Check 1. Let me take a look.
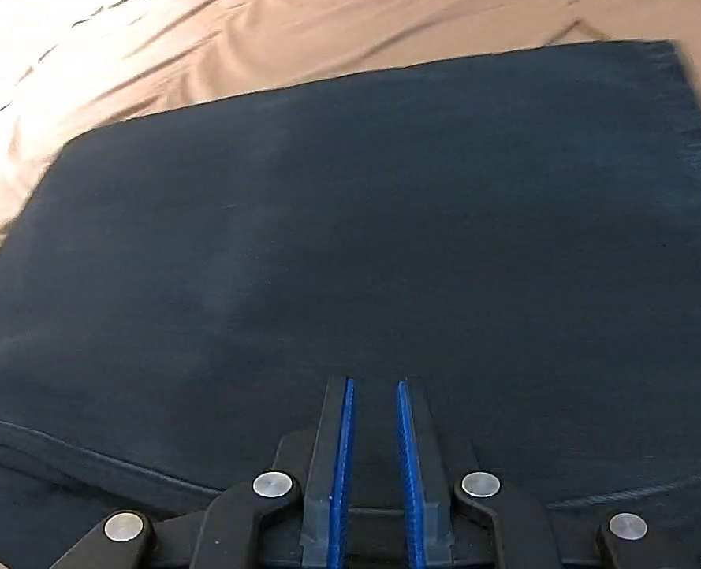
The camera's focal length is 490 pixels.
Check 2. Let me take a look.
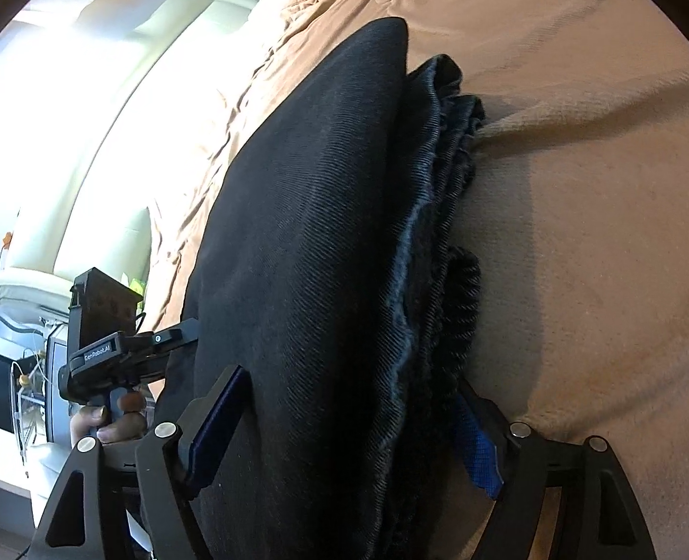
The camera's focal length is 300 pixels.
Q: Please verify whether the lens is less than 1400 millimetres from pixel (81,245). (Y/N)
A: Y
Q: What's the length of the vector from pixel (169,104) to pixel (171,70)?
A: It comes to 191 millimetres.
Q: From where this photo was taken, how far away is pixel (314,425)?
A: 79 millimetres from the camera.
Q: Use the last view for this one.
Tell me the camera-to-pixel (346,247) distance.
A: It's about 88 millimetres away.
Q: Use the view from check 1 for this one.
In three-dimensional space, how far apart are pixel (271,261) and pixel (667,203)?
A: About 176 millimetres, straight-line.
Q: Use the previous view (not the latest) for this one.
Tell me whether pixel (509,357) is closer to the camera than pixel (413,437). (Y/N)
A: N
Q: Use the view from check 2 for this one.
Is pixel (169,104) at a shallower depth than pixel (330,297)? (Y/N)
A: N
